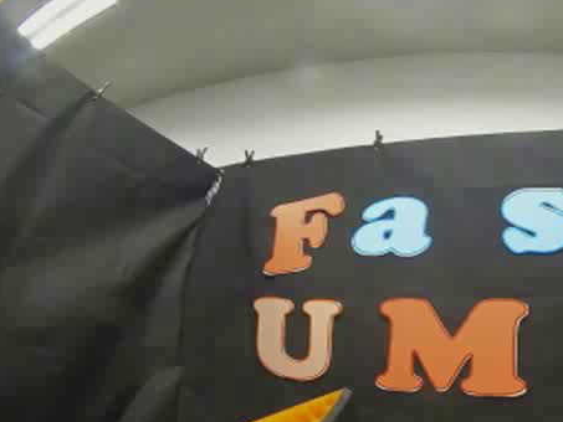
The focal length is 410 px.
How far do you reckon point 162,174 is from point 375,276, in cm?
Estimated: 79.2 centimetres.
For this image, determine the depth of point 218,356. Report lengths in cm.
It's about 108.5 centimetres away.
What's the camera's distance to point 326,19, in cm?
Somewhere near 209.8 centimetres.
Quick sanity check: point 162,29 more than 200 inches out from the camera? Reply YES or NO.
NO.
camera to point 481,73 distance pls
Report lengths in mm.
It's 1975 millimetres away.
